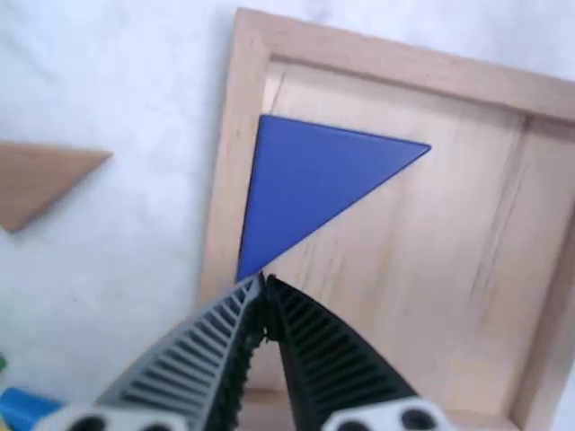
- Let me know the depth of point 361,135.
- 11 cm
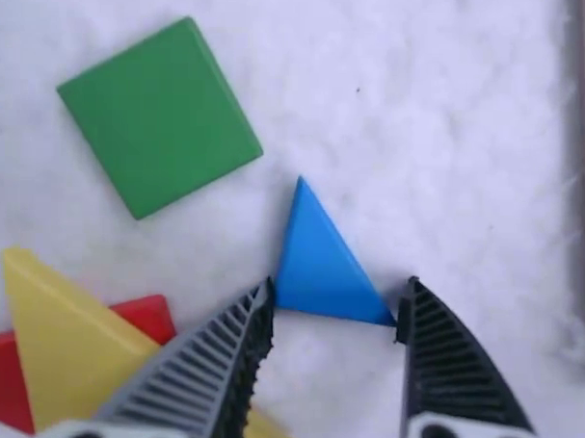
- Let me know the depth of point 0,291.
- 12 cm
